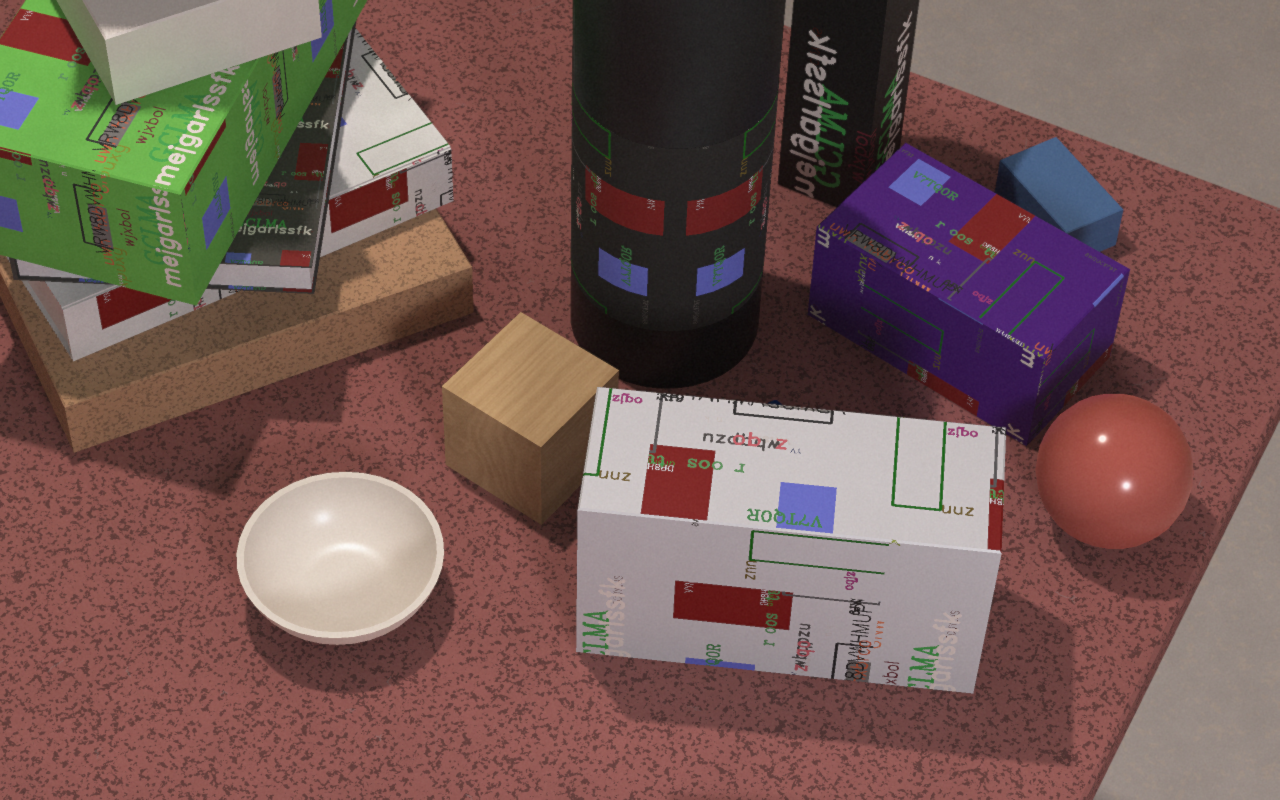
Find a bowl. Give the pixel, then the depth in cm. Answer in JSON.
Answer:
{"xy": [340, 557], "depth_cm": 122.8}

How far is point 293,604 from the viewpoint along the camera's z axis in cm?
121.1

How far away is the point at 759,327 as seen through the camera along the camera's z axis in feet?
4.34

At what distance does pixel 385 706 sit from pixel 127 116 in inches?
10.54

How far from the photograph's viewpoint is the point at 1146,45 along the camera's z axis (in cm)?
254.5

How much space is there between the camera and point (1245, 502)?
2.22 m

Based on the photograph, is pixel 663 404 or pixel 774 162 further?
pixel 774 162

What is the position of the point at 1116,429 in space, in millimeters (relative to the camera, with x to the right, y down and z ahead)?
(201, 12, 1202)

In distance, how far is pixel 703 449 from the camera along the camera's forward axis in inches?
45.19

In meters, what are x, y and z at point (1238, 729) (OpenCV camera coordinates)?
(0.438, 0.241, 2.082)

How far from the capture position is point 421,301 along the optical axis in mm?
1301

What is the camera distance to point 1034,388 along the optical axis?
1.25 m

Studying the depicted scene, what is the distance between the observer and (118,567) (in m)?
1.23

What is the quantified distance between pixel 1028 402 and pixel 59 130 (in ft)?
1.43

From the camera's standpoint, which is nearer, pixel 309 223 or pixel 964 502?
pixel 964 502

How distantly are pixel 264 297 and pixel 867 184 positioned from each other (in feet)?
0.91

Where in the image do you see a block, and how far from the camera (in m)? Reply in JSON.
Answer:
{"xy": [1060, 193], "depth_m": 1.347}

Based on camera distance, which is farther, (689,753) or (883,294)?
(883,294)

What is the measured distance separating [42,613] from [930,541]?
381mm
